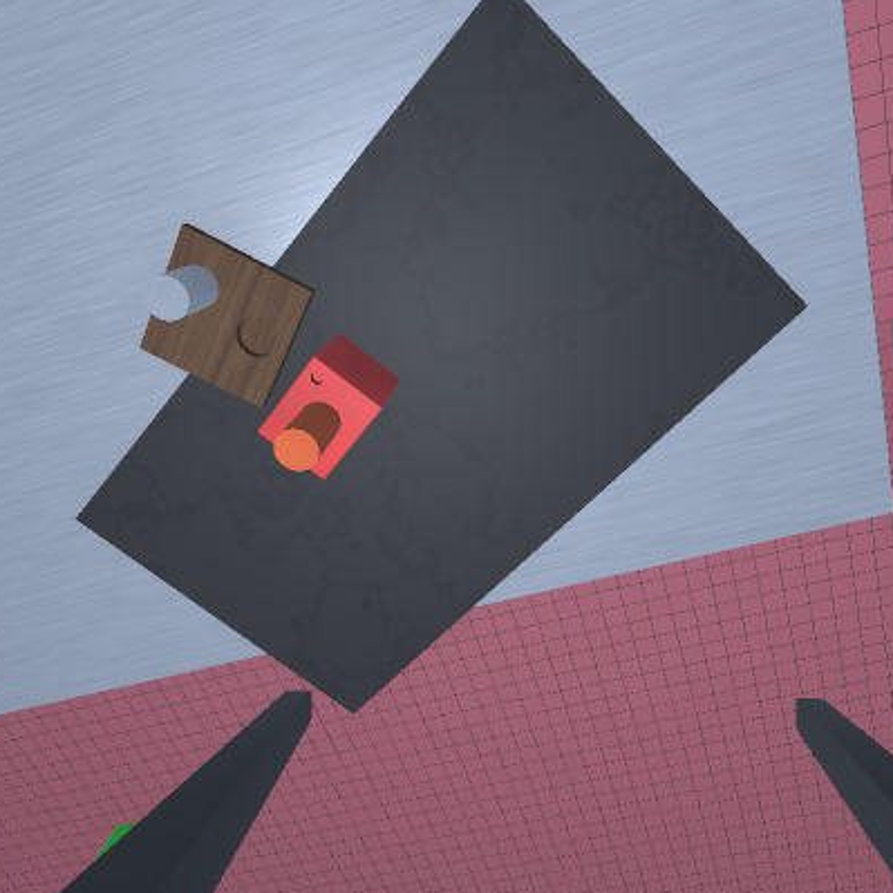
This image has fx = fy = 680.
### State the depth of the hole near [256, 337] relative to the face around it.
0.9 cm.

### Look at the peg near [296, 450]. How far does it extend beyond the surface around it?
5.7 cm.

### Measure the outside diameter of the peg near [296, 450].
3.2 cm.

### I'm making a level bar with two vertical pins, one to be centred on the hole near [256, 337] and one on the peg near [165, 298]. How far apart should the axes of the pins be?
6.0 cm.

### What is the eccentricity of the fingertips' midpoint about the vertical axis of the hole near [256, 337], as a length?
23.5 cm.

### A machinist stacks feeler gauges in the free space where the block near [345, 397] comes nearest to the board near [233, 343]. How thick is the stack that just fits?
1.6 cm.

